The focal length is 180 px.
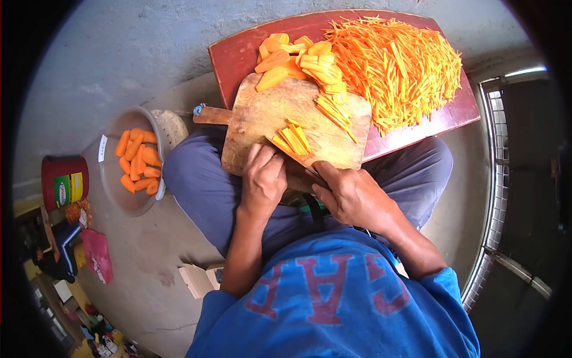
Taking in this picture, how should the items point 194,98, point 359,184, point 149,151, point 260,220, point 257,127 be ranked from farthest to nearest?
point 194,98
point 149,151
point 257,127
point 260,220
point 359,184

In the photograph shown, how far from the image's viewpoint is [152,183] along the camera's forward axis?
48.9 centimetres

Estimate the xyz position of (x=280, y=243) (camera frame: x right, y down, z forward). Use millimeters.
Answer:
(-26, 119, 380)

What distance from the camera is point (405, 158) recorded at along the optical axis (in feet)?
1.367

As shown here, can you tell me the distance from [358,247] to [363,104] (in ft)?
0.971

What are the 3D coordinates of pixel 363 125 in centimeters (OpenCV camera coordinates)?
(15.2, -13.5, 35.8)

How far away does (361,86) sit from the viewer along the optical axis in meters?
0.338

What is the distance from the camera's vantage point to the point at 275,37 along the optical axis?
0.337 metres

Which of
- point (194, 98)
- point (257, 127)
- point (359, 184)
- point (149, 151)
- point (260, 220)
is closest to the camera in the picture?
point (359, 184)

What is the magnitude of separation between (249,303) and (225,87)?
0.447 m

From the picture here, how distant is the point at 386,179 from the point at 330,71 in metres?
0.297

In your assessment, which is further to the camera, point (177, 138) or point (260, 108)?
point (177, 138)

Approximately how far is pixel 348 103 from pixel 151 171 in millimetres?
627

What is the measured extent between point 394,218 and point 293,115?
0.894 ft

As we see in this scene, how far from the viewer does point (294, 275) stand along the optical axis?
268mm

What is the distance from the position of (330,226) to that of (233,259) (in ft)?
0.702

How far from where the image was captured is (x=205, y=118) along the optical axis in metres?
0.355

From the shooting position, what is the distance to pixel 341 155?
0.368 m

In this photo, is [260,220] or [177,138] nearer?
[260,220]

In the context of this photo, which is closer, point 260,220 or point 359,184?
point 359,184

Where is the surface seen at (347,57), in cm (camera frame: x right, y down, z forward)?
(11.8, -27.9, 30.6)

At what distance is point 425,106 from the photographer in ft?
1.205

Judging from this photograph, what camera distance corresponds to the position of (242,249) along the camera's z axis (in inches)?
13.01
